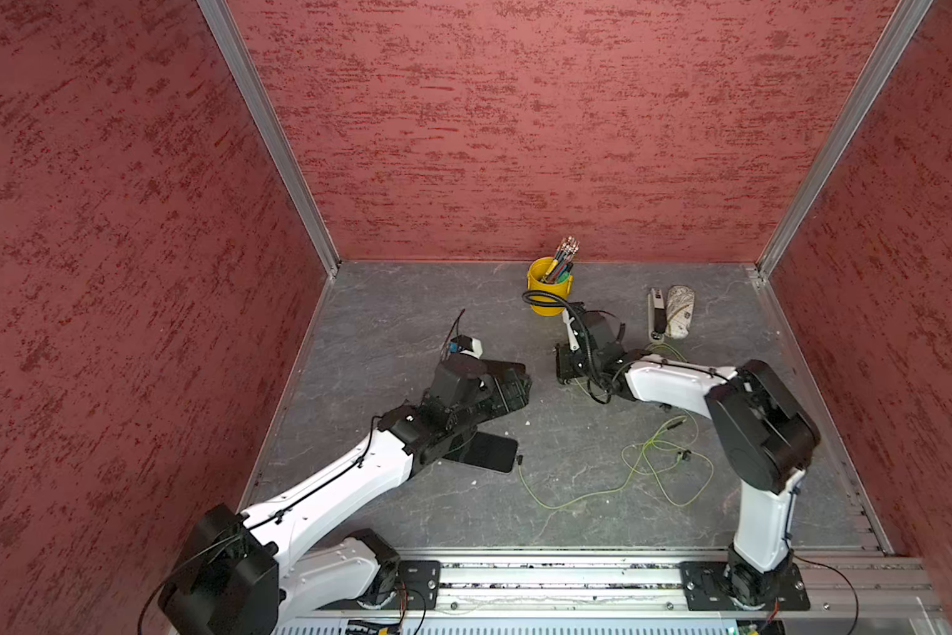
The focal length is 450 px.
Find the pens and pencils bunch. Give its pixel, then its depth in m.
(559, 269), 1.049 m
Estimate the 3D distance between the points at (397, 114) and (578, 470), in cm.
81.1
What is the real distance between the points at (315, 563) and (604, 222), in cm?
92.2
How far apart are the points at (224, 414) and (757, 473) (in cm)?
88.8
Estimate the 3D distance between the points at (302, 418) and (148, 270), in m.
0.414
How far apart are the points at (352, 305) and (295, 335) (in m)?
0.146
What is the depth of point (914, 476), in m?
0.802
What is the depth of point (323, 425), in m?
0.944
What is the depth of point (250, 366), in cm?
91.5
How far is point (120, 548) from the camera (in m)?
0.626
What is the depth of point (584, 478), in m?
0.877
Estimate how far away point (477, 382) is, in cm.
64.1
